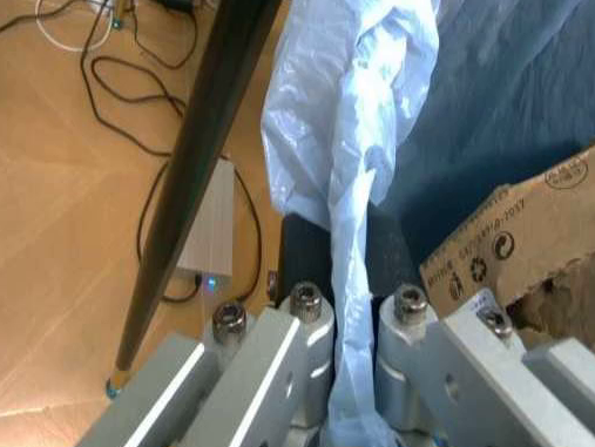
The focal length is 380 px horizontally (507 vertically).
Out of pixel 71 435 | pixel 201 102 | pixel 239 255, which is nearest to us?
pixel 201 102

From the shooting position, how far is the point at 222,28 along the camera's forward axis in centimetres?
31.4

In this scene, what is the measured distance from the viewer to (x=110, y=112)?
0.978 metres

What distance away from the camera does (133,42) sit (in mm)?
1090

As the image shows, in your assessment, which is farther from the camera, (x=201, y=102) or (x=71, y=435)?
(x=71, y=435)

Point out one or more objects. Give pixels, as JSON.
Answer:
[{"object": "crinkled light-blue bag", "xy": [342, 109]}]

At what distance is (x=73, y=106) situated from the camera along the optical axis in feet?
3.076

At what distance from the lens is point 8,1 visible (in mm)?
969

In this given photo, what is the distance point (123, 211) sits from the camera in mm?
895

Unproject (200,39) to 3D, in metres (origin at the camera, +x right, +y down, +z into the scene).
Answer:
(-0.313, -0.447, 1.214)

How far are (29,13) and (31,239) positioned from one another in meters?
0.499

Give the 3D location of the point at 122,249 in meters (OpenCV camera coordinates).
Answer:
(-0.393, 0.043, 0.863)

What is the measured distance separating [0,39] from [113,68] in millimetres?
249

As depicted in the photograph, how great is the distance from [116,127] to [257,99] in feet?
1.430

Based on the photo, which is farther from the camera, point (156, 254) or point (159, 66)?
point (159, 66)

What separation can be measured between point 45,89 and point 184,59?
1.250ft

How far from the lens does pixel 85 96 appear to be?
960mm

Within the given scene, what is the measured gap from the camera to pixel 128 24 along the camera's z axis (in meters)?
1.110
